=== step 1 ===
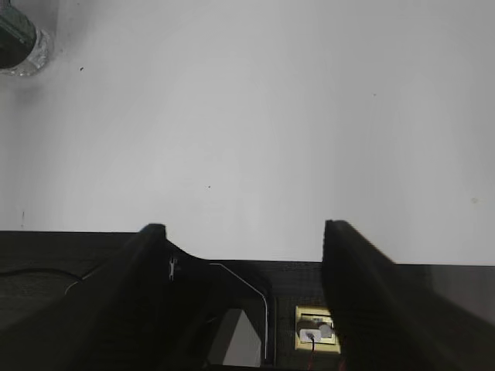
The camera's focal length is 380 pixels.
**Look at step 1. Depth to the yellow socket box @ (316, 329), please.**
The camera is 111.8 centimetres from the yellow socket box @ (316, 329).

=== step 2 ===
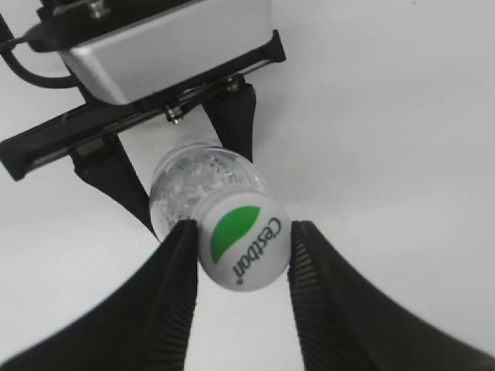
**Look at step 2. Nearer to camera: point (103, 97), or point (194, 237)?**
Point (194, 237) is the nearer one.

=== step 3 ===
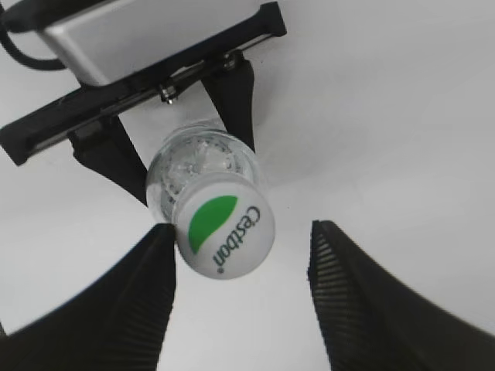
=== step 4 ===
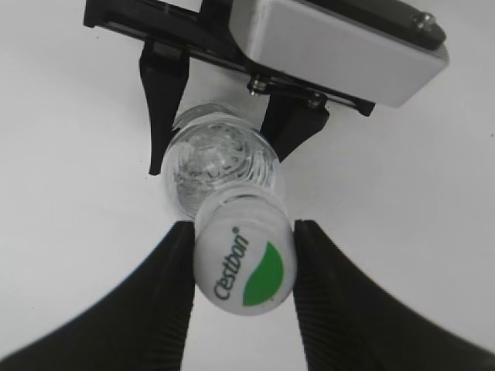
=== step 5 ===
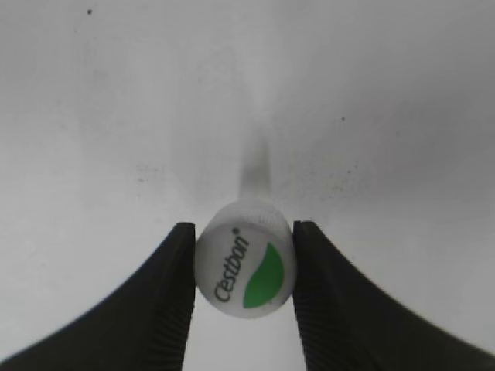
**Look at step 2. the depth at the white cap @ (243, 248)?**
Roughly 10.9 centimetres from the viewpoint.

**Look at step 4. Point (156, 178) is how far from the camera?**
It's roughly 28.7 centimetres from the lens.

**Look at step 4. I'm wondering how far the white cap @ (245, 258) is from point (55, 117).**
Straight line: 21.8 centimetres.

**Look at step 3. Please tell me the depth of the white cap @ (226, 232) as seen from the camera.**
Close to 11.2 centimetres.

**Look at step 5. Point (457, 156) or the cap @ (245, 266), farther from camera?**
Looks like point (457, 156).

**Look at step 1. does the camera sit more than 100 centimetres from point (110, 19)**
no

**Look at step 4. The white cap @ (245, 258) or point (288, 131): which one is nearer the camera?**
It's the white cap @ (245, 258).

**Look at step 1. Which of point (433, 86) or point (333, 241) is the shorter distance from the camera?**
Point (333, 241) is nearer the lens.

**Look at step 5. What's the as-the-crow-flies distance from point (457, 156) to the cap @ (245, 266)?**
roughly 9.1 centimetres

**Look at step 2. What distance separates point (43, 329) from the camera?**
Its depth is about 28.5 centimetres.

